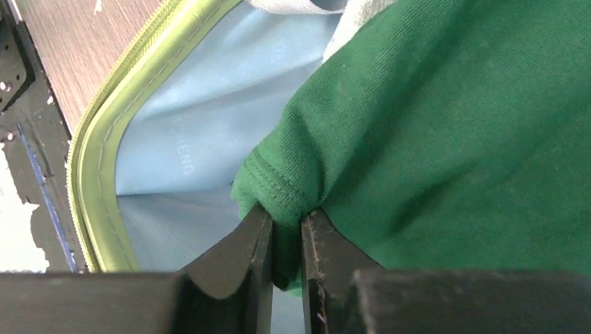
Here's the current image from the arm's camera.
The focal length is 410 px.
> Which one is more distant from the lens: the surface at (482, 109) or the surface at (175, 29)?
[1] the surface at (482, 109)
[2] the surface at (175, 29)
2
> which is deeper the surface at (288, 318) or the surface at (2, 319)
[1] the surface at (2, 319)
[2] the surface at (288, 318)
2
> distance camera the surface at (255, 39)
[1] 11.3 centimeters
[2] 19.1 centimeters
2
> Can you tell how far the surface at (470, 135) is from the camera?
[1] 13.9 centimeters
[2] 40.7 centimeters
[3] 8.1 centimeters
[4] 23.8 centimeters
1
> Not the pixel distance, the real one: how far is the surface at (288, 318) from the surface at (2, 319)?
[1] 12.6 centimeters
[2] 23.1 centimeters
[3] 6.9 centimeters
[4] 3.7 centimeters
2
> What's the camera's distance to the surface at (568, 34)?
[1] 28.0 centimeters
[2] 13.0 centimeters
2
